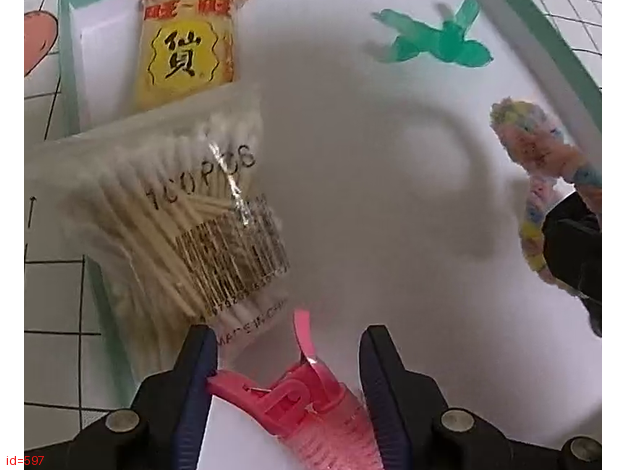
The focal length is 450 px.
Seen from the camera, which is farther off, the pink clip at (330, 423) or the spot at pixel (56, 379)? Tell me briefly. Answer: the spot at pixel (56, 379)
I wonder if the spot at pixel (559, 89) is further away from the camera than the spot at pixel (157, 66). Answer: yes
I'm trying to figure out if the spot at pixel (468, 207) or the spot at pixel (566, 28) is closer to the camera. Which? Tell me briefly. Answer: the spot at pixel (468, 207)
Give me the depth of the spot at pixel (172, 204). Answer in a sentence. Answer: That's 4.8 in.
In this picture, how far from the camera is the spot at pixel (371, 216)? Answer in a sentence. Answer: The camera is 6.8 in from the spot at pixel (371, 216).
